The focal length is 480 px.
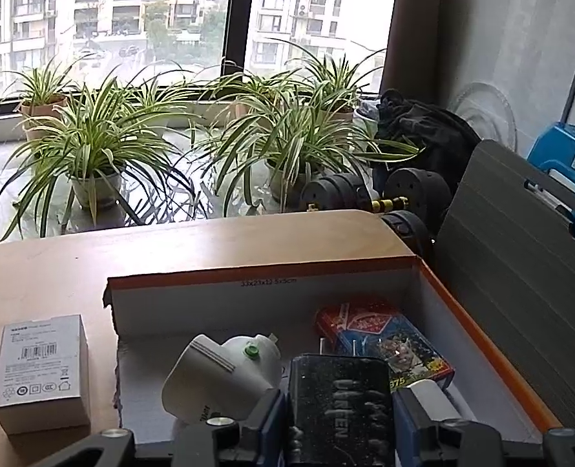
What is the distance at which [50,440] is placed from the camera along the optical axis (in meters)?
0.221

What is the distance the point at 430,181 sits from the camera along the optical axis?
1097 millimetres

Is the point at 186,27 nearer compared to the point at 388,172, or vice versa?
the point at 388,172

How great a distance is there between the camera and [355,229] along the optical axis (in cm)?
44.5

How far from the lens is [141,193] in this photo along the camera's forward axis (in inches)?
44.22

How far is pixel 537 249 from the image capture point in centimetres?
69.1

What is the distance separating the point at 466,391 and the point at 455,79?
1.420 metres

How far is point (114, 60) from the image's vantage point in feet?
5.307

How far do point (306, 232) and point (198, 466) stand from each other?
353 millimetres

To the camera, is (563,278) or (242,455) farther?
(563,278)

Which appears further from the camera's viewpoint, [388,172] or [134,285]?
[388,172]

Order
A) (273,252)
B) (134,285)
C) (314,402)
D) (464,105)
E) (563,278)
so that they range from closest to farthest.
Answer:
(314,402)
(134,285)
(273,252)
(563,278)
(464,105)

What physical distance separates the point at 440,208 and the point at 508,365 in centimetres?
88.8

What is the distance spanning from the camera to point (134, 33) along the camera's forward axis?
1592 millimetres

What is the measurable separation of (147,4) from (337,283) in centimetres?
160.6

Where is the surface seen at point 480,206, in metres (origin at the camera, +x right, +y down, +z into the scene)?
(0.341, -0.054, 0.815)

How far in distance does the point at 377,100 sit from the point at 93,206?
925mm

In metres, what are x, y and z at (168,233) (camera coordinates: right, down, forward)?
(-0.102, -0.001, 0.406)

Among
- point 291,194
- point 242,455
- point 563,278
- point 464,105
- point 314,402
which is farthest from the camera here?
point 464,105

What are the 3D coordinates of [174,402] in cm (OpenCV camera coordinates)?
(-5.7, 8.1, 22.2)

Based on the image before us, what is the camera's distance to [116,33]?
1.578m

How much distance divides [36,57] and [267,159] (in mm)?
1105

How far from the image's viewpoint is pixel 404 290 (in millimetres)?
329
